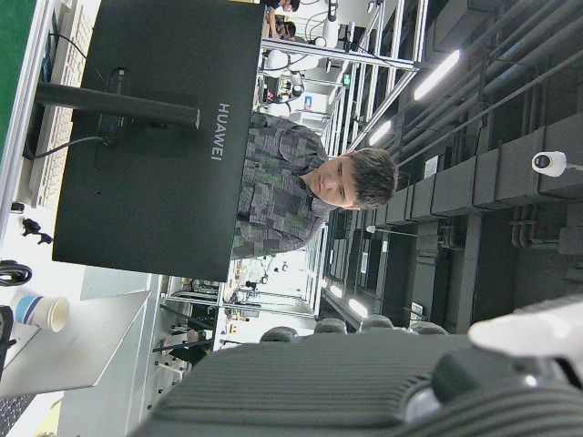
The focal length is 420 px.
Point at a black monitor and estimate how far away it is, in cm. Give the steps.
Position in the image: (148, 200)
Edges: (73, 120), (245, 145)
Size in pixels = sqrt((245 - 73)^2 + (145 - 120)^2) = 174 px
Physical size ≈ 32.1 cm
Depth = focal length * physical size / size in pixels = 420 * 32.1 / 174 = 77.5 cm
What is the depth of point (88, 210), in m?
0.756
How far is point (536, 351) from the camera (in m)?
0.082
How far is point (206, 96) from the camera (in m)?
0.775
